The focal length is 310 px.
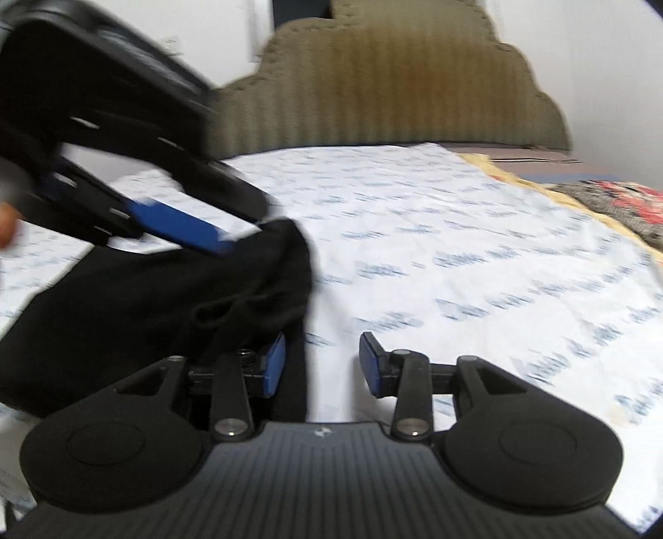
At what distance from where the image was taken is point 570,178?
2.619 ft

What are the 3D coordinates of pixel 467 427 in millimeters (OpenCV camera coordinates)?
(31, 34, 52)

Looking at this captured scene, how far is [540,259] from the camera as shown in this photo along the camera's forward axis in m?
0.264

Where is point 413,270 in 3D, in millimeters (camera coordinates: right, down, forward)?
(81, 6, 262)

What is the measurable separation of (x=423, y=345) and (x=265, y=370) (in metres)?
0.128

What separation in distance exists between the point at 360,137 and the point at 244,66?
0.571 metres

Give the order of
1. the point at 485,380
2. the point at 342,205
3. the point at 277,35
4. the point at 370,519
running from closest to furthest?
the point at 370,519, the point at 485,380, the point at 342,205, the point at 277,35

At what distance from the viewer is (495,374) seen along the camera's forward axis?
7.6cm

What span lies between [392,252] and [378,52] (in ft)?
3.822

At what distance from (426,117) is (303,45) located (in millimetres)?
622

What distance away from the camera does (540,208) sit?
41.7 centimetres

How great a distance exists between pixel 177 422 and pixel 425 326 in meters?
0.179

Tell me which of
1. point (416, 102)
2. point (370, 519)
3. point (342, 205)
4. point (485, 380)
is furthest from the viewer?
point (416, 102)

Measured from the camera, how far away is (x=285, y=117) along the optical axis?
111.0cm

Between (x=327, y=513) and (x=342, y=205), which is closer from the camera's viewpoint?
(x=327, y=513)

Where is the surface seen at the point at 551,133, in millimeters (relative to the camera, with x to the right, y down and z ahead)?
(1408, -798, 1363)

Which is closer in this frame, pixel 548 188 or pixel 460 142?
pixel 548 188

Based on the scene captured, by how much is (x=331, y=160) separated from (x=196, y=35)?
35.41 inches

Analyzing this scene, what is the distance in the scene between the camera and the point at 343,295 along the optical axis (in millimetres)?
241

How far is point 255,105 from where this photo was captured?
3.491ft

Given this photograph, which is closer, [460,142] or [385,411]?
[385,411]

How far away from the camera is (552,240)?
30.7 cm

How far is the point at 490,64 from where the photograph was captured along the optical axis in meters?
1.131
